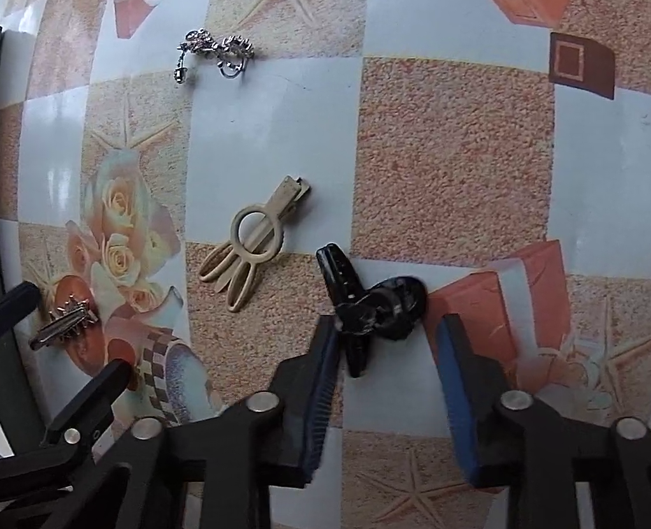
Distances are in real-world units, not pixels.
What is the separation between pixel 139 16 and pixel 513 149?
162 mm

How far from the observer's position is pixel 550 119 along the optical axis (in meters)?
0.103

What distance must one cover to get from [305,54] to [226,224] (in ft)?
0.213

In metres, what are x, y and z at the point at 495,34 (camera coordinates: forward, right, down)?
(0.102, 0.053, -0.074)

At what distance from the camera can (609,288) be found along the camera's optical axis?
0.108 m

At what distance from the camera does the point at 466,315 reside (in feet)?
0.400

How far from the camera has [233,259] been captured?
13.5cm

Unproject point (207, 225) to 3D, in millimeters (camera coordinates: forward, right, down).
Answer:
(139, -43, -14)

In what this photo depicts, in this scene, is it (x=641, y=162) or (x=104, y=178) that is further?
(x=104, y=178)

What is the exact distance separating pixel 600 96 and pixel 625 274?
0.062 metres

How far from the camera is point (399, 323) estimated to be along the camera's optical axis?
4.70 inches

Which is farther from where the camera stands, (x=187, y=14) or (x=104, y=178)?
(x=104, y=178)

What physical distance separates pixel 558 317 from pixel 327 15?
0.429 feet

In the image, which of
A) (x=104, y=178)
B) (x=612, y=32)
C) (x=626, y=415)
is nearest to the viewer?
(x=612, y=32)

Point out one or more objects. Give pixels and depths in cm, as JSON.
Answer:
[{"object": "beige hair clip", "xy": [253, 250], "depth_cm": 13.3}]

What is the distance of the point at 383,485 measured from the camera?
143 mm

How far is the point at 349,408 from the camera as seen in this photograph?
0.139 metres

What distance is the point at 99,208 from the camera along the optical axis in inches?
5.98
